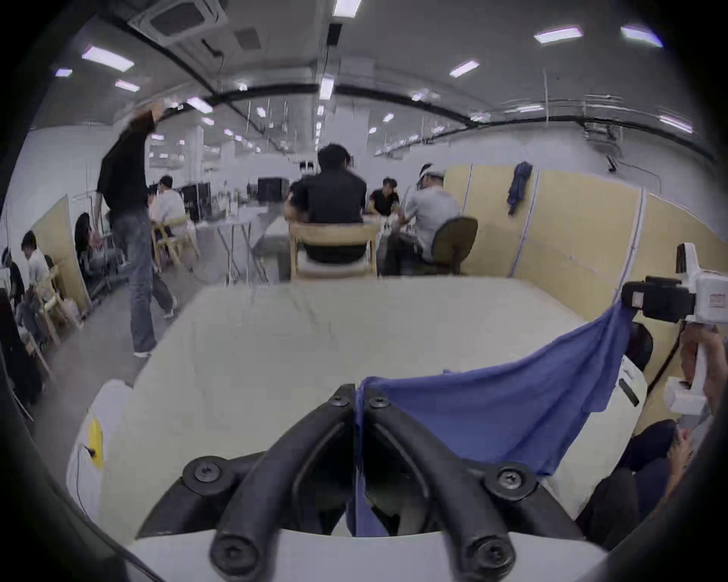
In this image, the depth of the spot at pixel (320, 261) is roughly 1.26m.
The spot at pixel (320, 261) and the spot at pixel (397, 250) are 0.83m apart.
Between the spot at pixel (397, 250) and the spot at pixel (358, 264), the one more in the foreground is the spot at pixel (358, 264).
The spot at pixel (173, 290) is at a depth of 1.70m.
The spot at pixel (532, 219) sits 1.42m from the camera.
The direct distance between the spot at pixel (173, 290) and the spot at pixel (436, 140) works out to 9.15m.
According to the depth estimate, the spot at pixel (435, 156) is 2.93m from the camera.
